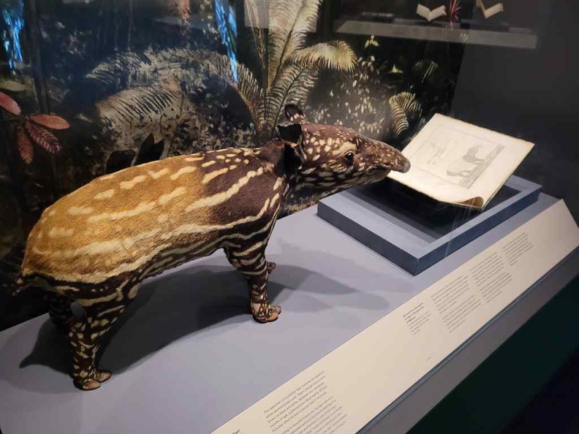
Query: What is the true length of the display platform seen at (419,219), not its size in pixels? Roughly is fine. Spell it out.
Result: Fifty-one centimetres.
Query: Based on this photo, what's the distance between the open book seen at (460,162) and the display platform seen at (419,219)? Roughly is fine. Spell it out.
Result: Twenty-one centimetres.
